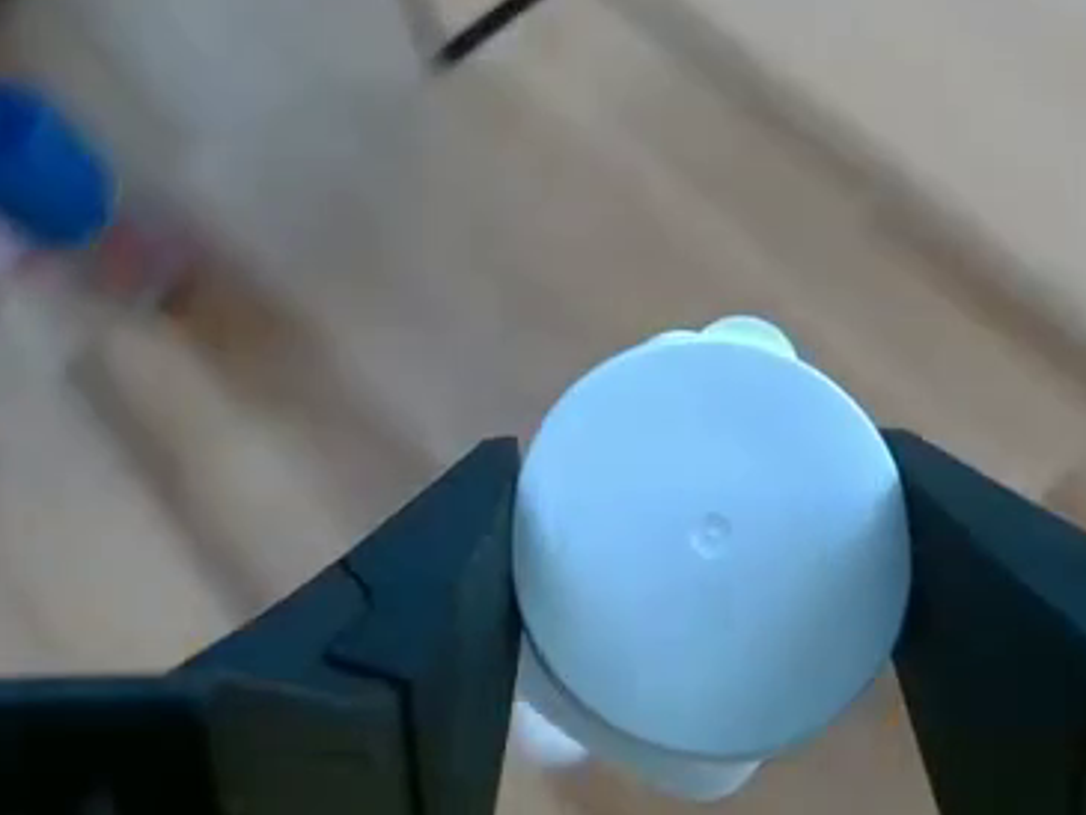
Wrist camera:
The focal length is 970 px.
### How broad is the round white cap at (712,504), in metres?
0.038

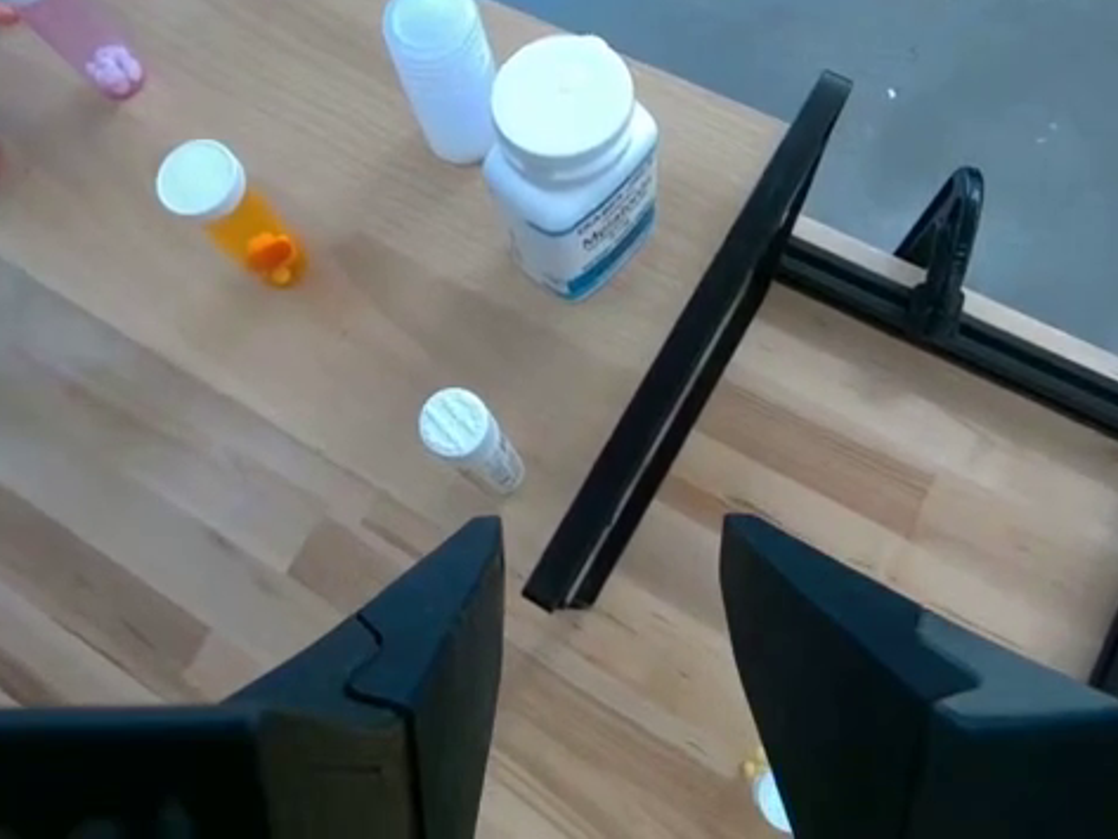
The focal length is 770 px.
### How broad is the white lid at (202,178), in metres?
0.028

